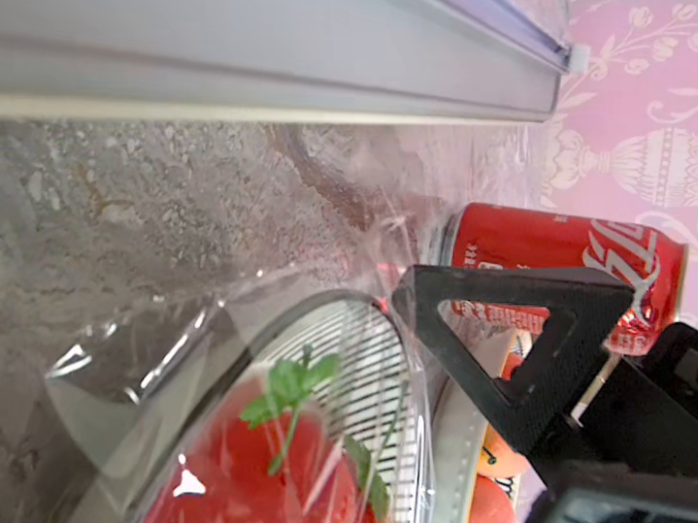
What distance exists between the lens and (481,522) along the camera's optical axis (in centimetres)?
41.7

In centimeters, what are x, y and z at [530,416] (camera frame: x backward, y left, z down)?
(-25.4, -5.8, 4.9)

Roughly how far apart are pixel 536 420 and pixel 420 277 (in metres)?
0.066

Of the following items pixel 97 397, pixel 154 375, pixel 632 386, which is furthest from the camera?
pixel 632 386

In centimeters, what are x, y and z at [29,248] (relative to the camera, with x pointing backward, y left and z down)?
(-12.0, 6.4, -0.2)

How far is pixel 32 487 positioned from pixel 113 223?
0.183 ft

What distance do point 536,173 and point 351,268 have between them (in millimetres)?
472

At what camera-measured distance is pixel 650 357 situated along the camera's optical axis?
10.08 inches

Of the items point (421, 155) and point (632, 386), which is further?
point (421, 155)

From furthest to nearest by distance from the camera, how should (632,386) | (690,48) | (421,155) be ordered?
(690,48), (421,155), (632,386)

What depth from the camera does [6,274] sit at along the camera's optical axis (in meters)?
0.116

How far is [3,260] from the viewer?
0.114 meters

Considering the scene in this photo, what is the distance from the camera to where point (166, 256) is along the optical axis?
16.3 centimetres

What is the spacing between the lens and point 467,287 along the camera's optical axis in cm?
23.3

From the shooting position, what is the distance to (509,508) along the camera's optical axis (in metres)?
0.432

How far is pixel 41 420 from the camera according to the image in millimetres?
131

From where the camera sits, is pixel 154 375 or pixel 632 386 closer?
pixel 154 375

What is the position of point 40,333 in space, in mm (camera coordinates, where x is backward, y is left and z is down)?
(-127, 64, 14)

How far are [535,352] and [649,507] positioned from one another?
114 mm

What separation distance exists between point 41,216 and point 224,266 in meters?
0.074

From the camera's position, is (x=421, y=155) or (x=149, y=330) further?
(x=421, y=155)

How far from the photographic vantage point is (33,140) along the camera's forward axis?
116 millimetres
